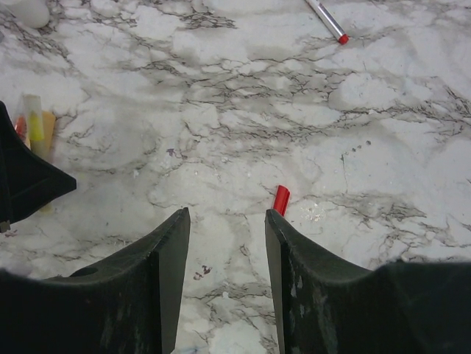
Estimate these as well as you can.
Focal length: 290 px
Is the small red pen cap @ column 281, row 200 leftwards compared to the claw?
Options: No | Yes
No
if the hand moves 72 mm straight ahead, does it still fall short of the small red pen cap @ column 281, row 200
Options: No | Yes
Yes
